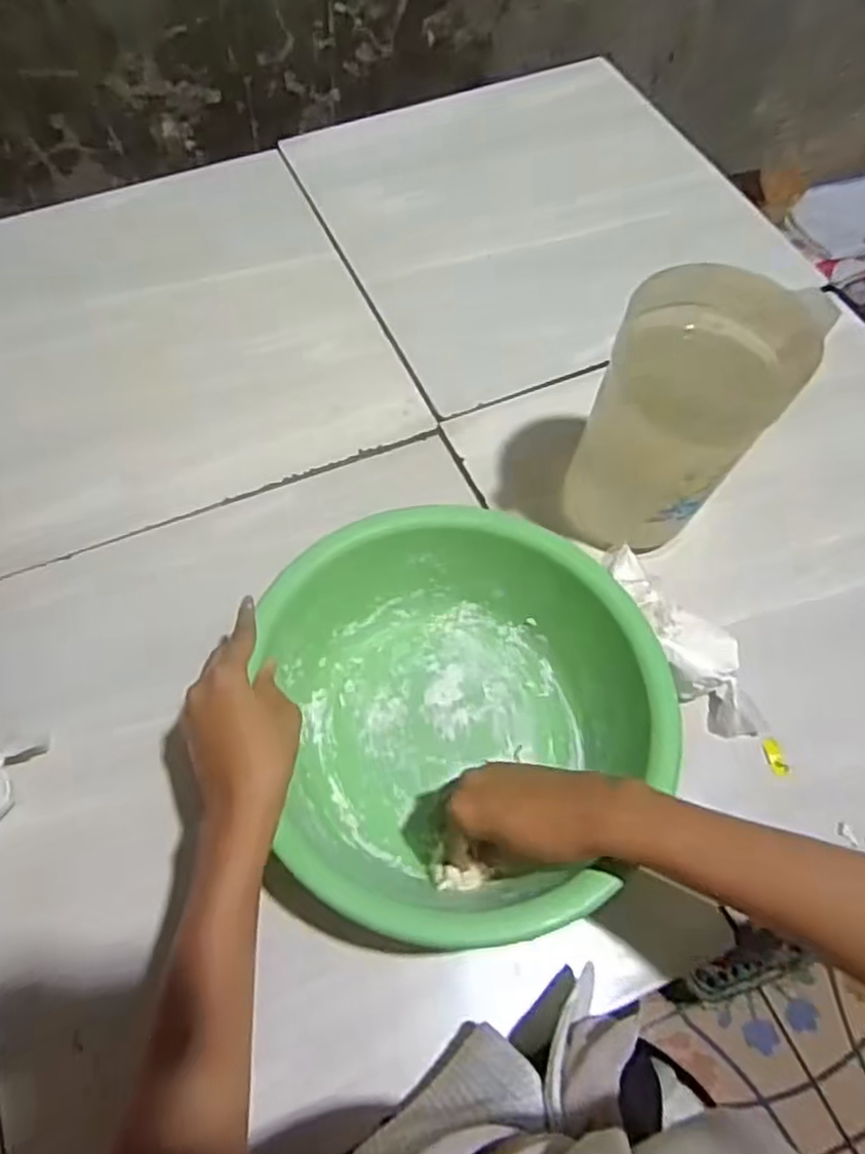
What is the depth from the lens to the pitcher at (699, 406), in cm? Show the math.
Edges: (748, 270), (641, 551)
Physical size parallel to the image plane: about 24.3 cm
Size in pixels = sqrt((748 - 641)^2 + (551 - 270)^2) = 301 px
Focal length: about 730 px
Distance = focal length * physical size / size in pixels = 730 * 24.3 / 301 = 58.9 cm
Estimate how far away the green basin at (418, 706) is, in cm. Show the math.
Edges: (468, 507), (468, 949)
Physical size parallel to the image plane: about 32.8 cm
Size in pixels = 949 - 507 = 442 px
Distance = focal length * physical size / size in pixels = 730 * 32.8 / 442 = 54.2 cm
